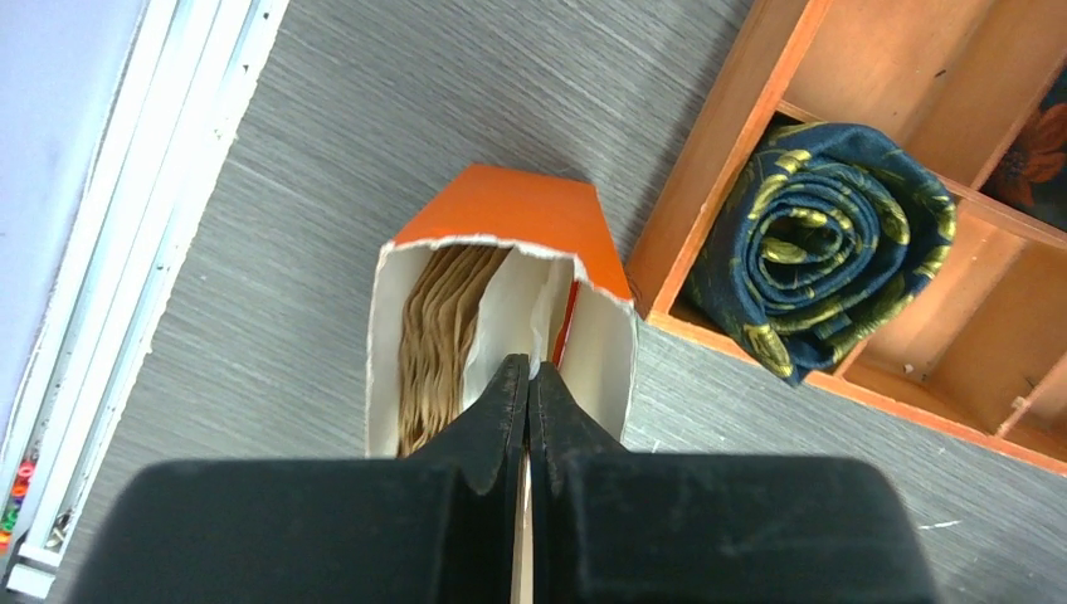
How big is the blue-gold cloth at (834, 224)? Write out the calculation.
Actual span ≈ 8.2 cm
Edges: (739, 344), (897, 146)
Apparent span = √((897 − 739)² + (344 − 146)²) = 253 px
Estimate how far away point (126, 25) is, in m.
0.227
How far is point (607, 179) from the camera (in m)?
0.233
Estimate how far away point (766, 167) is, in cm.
17.3
